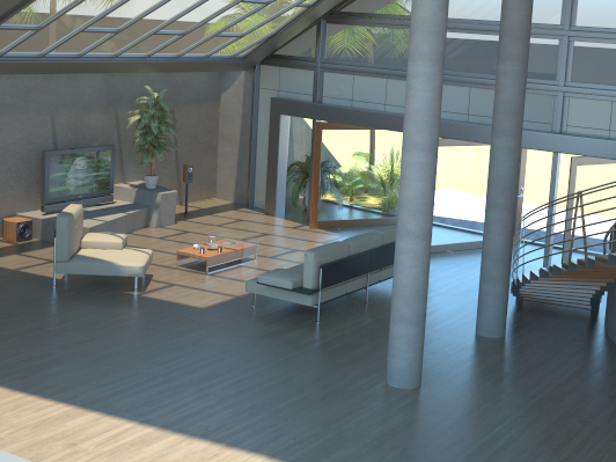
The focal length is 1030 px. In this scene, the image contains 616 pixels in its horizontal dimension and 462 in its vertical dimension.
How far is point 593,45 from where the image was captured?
15.6 m

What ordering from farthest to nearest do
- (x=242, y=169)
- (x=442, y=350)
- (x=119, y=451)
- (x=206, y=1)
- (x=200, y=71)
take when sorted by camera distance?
(x=242, y=169) > (x=200, y=71) > (x=206, y=1) > (x=442, y=350) > (x=119, y=451)

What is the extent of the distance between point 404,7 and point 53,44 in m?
6.00

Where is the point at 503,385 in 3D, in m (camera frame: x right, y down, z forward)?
(2.13, 1.68, 11.24)

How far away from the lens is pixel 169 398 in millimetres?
10438

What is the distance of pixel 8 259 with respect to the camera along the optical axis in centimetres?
1559

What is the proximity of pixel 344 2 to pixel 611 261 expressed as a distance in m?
9.32

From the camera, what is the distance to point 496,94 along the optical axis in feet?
40.7

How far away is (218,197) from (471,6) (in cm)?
724

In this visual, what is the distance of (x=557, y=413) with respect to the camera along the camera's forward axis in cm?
1047

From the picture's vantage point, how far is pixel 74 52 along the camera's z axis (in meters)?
15.9

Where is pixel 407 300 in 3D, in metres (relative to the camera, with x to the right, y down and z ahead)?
(1.04, 0.73, 10.80)

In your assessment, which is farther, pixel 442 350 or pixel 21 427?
pixel 442 350

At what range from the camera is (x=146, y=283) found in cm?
1468

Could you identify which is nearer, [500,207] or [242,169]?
[500,207]

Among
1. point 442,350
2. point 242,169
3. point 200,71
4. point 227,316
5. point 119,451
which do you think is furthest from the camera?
point 242,169

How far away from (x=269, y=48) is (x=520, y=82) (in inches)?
309

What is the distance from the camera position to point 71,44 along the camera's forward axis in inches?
608

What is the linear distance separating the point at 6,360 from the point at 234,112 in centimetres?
1038

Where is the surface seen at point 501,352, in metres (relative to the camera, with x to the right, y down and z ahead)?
(2.33, 1.46, 12.34)

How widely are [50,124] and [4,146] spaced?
1.00 meters

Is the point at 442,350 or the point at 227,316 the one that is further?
the point at 227,316

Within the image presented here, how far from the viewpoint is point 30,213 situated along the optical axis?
1725 centimetres
